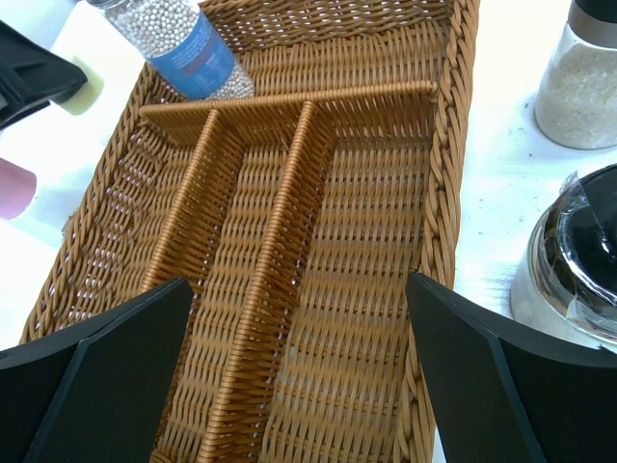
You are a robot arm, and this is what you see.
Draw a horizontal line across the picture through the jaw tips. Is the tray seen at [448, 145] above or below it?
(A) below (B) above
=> B
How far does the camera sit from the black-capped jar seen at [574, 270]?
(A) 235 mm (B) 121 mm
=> B
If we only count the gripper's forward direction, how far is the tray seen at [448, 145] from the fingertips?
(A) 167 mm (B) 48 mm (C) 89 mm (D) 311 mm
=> C
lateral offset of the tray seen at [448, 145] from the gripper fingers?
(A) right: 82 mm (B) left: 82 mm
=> A
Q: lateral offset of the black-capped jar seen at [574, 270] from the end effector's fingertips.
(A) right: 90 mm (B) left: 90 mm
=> A
